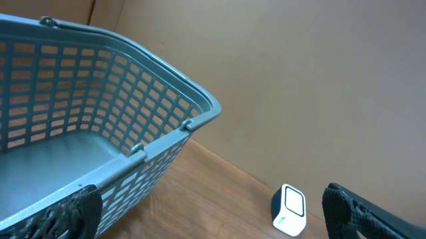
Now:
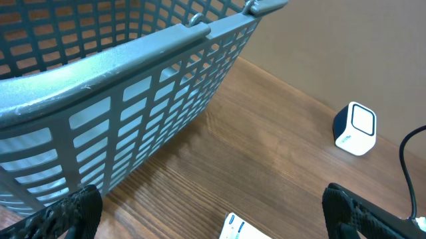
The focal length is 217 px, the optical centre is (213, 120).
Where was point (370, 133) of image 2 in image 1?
[301, 214]
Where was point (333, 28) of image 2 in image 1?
[265, 121]
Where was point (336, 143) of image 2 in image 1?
[274, 224]
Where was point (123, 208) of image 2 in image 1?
out of view
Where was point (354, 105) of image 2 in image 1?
[286, 188]
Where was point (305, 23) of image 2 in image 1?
[243, 116]
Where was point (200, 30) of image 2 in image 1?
[137, 158]
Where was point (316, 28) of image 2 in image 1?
[252, 120]
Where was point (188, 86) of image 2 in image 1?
[128, 185]
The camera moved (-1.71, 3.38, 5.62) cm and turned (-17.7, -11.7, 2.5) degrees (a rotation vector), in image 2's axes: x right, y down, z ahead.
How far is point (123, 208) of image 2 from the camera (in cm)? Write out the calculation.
Match in image 1: out of view, so can't triangulate
Estimated depth ~ 31.4 cm
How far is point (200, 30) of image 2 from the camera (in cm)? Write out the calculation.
Match in image 1: (137, 158)
Lens distortion: small
Without the rotation = (137, 158) rotated by (17.7, 11.7, -2.5) degrees = (185, 92)
Disparity in y = 92 - 30 = 62 px
Pixels from centre = 92 - 120 = -28 px
Depth = (focal length * move down - pixels from centre * move ahead) / disparity = (217 * 3.38 - (-28) * 5.62) / 62 = (733.46 - (-157.36)) / 62 = 890.82 / 62 = 14.4 cm
